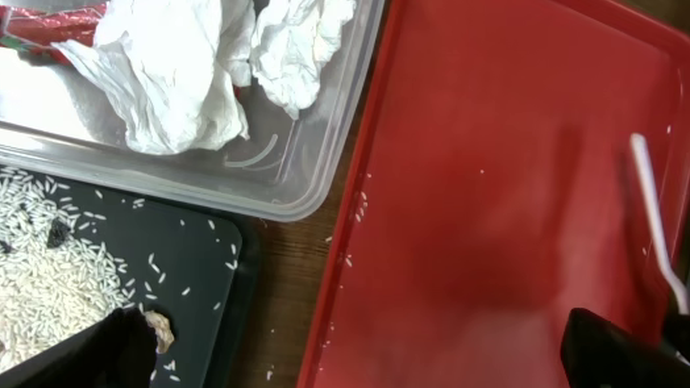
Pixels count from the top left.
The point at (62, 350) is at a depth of 7.4 centimeters.
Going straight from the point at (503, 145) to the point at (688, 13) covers 23.3 centimeters.
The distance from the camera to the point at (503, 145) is 32.6 centimeters.
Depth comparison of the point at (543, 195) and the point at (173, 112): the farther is the point at (543, 195).
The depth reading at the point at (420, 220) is 31.2 centimeters.
